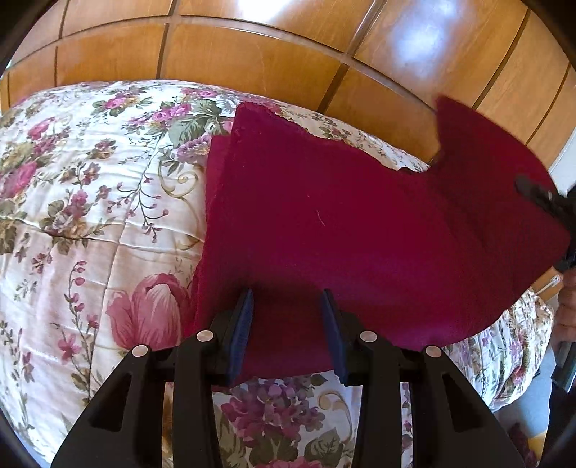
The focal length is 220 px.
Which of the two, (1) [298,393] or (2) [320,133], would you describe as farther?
(2) [320,133]

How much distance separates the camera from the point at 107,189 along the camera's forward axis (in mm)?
141

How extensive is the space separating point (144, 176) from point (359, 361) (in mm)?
208

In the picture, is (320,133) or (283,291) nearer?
(283,291)

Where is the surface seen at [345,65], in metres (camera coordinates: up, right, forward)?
(0.365, 0.121, 0.354)

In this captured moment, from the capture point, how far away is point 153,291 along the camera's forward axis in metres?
0.112

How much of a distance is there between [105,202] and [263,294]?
0.487 ft

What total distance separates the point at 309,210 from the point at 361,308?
0.084 m

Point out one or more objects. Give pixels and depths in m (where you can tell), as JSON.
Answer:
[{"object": "floral bedspread", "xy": [89, 202]}, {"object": "red garment", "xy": [342, 223], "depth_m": 0.177}]

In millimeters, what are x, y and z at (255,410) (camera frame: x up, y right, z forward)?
(-95, -18, 95)

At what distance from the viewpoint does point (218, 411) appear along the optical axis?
8.7cm

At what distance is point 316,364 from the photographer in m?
0.120

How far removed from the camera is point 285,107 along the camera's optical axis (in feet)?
1.118

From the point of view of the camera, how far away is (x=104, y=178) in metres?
0.145

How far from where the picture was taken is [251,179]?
0.165m

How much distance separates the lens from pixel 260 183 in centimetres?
16.7

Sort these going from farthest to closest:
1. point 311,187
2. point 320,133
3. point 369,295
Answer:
point 320,133
point 311,187
point 369,295
